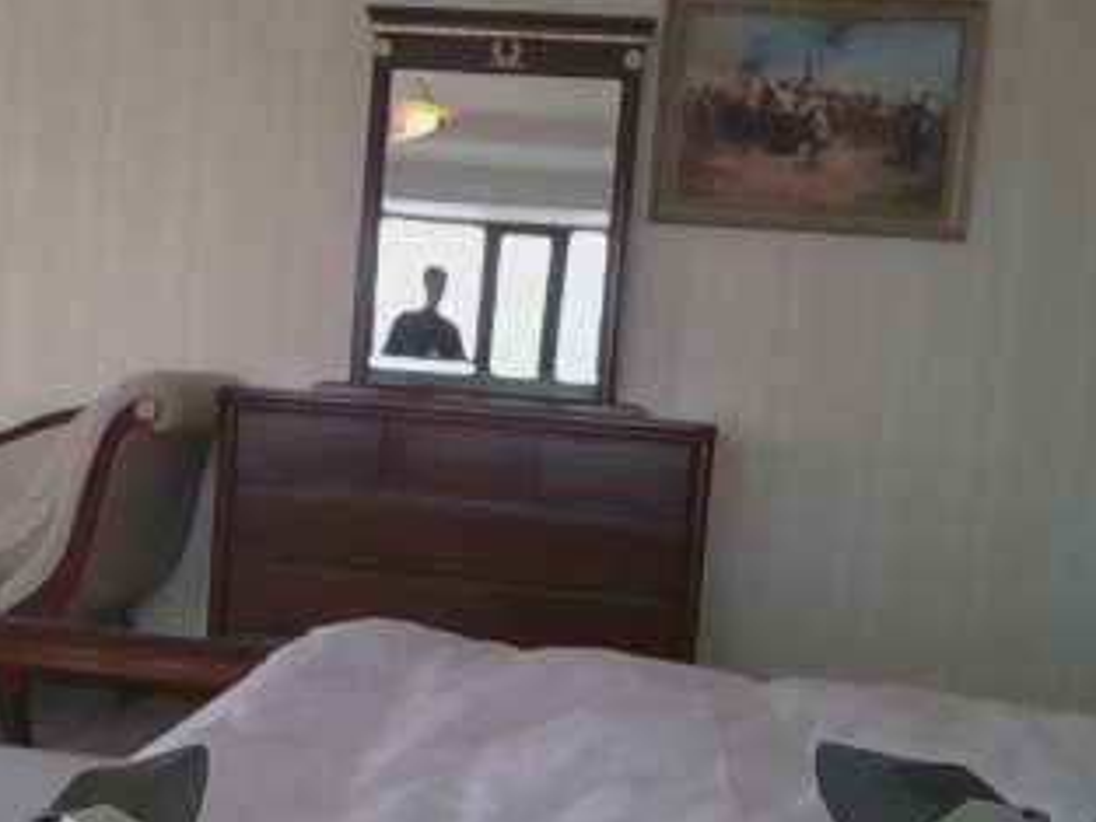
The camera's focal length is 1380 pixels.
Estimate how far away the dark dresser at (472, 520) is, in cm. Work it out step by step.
Real size ≈ 112.2 cm
Edge pixels: (215, 507), (701, 533)
Size in the image = sqrt((701 - 215)^2 + (533 - 507)^2) = 487 px
Distance from the camera = focal length * real size / size in the image = 1380 * 112.2 / 487 = 317.9 cm
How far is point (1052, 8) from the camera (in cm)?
340.9
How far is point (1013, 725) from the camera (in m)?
1.500
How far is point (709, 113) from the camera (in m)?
3.507
